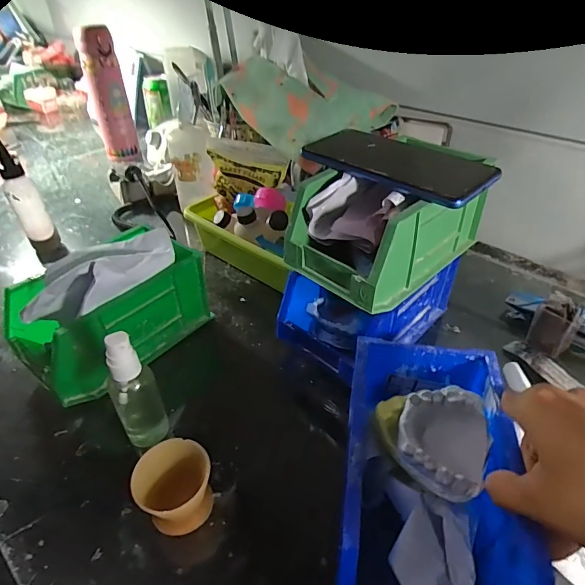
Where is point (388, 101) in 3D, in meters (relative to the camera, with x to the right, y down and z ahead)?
(0.127, -0.254, 0.558)

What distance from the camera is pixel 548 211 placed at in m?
0.53

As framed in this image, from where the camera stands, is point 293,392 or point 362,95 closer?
point 293,392

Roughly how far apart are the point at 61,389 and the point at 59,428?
0.04 meters

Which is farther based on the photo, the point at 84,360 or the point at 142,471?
the point at 84,360

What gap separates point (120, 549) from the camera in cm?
29.1

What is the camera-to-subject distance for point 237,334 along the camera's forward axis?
1.483 ft

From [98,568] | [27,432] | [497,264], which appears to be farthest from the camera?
[497,264]

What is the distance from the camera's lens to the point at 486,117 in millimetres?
531

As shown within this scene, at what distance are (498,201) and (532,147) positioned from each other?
7.4 cm

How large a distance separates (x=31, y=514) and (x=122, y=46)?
2.807 feet

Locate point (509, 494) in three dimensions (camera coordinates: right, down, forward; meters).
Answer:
(0.107, 0.100, 0.207)

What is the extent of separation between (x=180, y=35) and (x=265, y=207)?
505mm

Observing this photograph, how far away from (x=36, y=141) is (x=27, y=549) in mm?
1129

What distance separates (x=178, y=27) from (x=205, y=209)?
0.44m

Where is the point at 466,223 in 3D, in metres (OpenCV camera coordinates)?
(0.161, -0.064, 0.387)

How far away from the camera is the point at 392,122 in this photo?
1.886 ft

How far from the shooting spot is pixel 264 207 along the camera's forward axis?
483mm

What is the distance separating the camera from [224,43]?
69.1 centimetres

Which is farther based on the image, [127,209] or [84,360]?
[127,209]

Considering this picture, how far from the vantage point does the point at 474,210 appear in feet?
1.27

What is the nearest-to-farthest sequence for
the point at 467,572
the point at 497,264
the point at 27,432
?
1. the point at 467,572
2. the point at 27,432
3. the point at 497,264

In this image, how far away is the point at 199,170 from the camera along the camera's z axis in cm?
60.3
